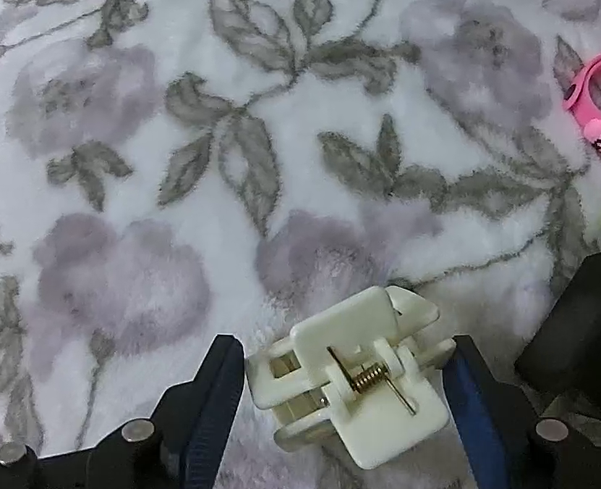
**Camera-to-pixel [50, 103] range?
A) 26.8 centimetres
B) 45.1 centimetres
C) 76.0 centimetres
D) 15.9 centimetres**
D) 15.9 centimetres

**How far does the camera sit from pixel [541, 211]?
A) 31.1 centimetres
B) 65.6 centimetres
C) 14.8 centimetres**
C) 14.8 centimetres

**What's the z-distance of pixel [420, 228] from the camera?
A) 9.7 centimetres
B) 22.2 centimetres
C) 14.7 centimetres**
C) 14.7 centimetres

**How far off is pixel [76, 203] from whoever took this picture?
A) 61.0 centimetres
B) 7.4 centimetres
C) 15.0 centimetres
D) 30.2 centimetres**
C) 15.0 centimetres

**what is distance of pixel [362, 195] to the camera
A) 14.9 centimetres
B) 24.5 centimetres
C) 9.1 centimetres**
A) 14.9 centimetres

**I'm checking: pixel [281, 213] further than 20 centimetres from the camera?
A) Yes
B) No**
B) No

